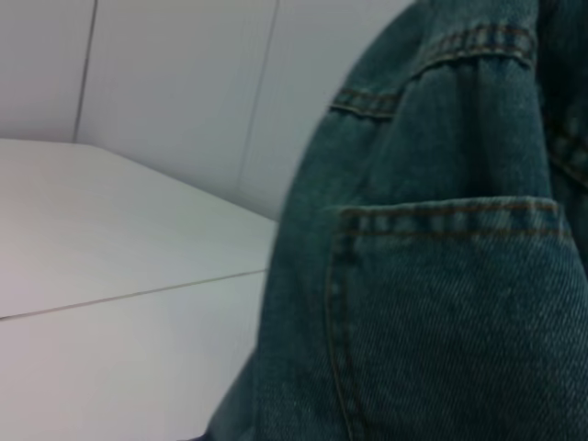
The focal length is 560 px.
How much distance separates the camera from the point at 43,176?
0.764 metres

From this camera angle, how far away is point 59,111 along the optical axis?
104.9 cm

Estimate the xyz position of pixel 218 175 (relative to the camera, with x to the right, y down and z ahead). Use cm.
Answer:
(-11.6, -7.9, 93.0)

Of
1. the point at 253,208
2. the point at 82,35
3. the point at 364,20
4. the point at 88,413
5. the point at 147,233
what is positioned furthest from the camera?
the point at 82,35

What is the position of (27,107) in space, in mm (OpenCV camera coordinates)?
(-460, -204, 998)

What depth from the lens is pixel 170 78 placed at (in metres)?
0.974

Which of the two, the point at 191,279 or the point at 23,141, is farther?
the point at 23,141

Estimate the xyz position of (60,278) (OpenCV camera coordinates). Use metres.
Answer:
(-0.186, 0.045, 0.460)

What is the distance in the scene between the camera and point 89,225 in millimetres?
609

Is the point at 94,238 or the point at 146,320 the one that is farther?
the point at 94,238

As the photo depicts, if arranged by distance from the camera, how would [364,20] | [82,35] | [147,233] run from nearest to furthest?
[147,233] → [364,20] → [82,35]

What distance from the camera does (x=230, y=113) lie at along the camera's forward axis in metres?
0.910

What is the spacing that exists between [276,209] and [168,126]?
26.8 cm

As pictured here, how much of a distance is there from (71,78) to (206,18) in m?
0.302

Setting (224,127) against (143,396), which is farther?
(224,127)

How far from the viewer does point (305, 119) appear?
832 mm

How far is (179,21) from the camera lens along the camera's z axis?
95.2 centimetres

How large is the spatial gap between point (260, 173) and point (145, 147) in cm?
25.9

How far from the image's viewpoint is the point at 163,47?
0.976 metres

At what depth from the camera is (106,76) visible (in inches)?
41.23

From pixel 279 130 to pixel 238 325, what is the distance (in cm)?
46.7

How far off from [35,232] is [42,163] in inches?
12.74

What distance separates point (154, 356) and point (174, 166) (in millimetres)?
646
